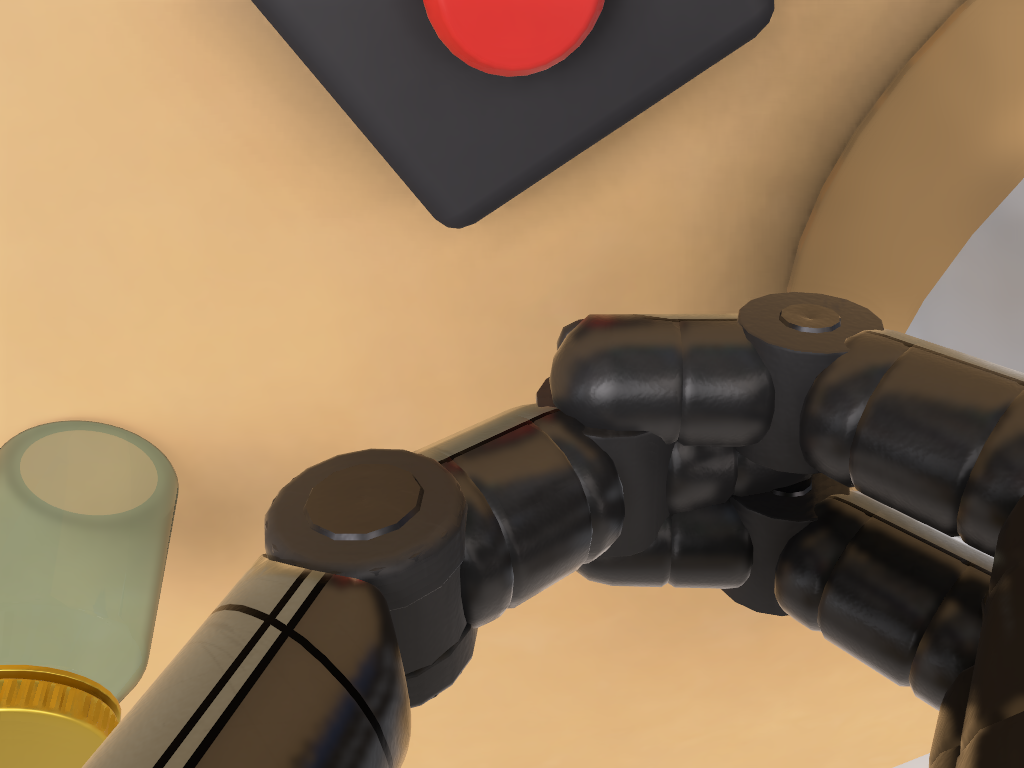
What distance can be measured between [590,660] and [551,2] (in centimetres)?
33.6

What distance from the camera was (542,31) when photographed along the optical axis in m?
0.153

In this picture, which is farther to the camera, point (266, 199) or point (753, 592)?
point (266, 199)

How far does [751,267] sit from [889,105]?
0.199 feet

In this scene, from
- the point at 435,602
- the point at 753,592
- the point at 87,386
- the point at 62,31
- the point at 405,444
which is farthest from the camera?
the point at 405,444

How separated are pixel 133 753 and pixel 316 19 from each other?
5.51 inches

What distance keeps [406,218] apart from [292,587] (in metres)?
0.169

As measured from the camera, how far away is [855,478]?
0.085m

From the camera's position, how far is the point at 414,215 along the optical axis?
0.741ft

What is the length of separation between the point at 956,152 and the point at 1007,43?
1.10 inches

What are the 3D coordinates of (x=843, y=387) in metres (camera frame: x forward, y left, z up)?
(0.084, -0.034, 0.000)

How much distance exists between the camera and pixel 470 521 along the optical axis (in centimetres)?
8.3

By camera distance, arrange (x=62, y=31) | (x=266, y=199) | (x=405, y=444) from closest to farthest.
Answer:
(x=62, y=31) → (x=266, y=199) → (x=405, y=444)

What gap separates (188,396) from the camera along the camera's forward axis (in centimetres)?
25.4

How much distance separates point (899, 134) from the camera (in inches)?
8.44

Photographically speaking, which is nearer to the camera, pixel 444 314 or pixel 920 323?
pixel 920 323

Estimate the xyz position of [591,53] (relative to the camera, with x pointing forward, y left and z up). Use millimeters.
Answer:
(171, -17, 70)

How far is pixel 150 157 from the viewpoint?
0.664ft

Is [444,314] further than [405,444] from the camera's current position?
No

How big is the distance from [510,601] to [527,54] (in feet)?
0.364

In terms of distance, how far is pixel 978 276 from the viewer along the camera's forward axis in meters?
0.185

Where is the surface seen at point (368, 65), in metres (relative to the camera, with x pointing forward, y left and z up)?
(0.164, 0.029, 0.065)

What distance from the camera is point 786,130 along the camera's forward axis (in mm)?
228
